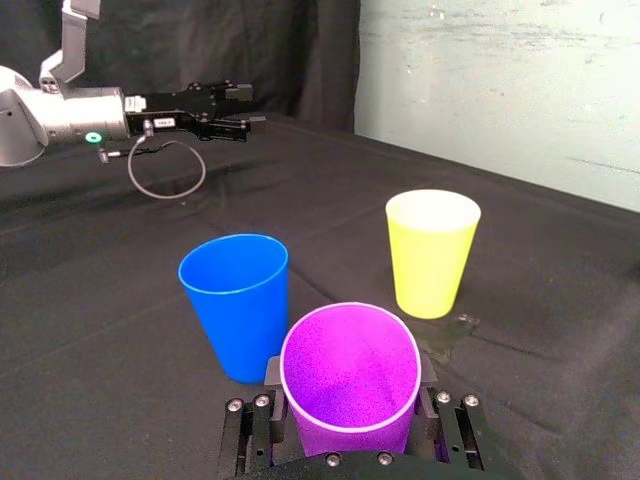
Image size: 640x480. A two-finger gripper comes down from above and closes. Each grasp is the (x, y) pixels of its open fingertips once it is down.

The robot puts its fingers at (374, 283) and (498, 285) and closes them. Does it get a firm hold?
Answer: No

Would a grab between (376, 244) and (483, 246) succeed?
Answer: Yes

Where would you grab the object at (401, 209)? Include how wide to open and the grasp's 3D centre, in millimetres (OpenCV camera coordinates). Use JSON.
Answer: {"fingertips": [[371, 240], [490, 250]], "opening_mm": 85, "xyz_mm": [76, -1, 286]}

